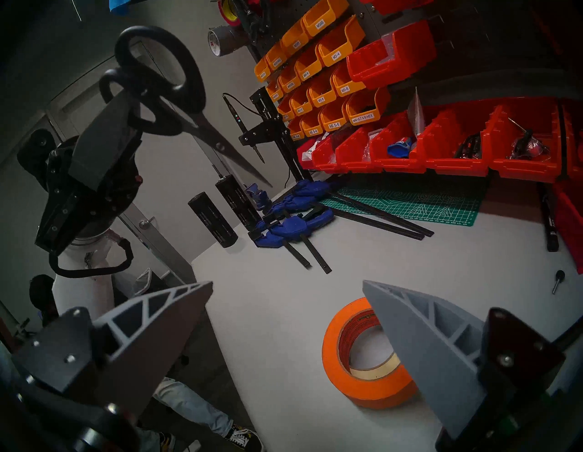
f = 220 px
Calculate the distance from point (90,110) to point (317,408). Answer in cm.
258.3 cm
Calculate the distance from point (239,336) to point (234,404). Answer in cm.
119.8 cm
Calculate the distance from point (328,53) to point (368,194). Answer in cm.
35.7 cm
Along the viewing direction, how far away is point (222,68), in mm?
1213 mm
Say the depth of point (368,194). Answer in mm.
579 mm
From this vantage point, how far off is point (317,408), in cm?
24.3 cm
